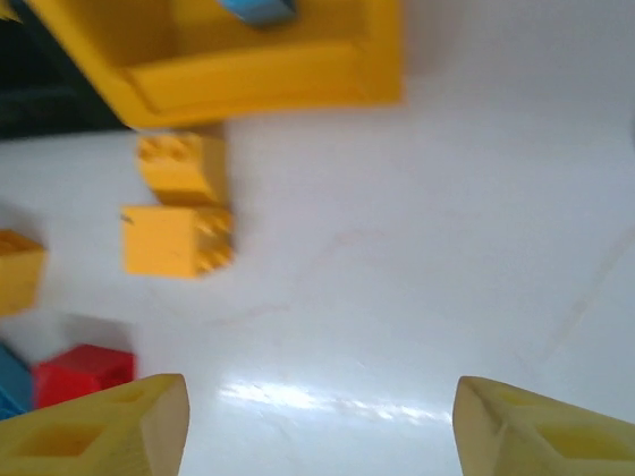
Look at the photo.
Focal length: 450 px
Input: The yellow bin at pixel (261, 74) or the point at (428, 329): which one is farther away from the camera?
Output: The point at (428, 329)
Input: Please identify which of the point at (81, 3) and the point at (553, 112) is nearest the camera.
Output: The point at (81, 3)
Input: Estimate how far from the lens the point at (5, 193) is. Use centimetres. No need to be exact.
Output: 26 cm
